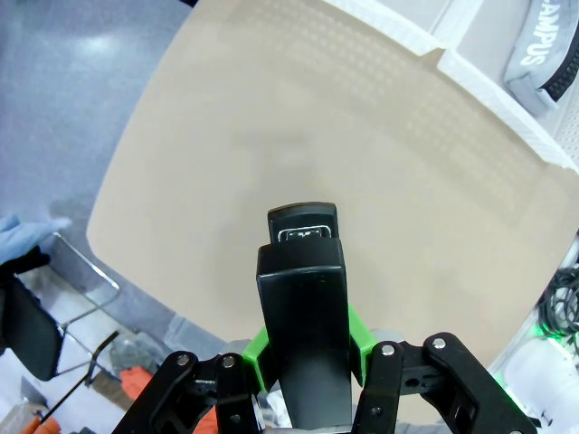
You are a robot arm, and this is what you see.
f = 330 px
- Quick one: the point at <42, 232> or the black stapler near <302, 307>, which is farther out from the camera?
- The point at <42, 232>.
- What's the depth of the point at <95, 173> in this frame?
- 130.8 centimeters.
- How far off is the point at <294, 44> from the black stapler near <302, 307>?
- 31.5 centimeters.
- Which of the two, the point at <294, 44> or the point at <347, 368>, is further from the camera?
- The point at <294, 44>.
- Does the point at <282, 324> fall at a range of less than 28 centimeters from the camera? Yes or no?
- Yes.
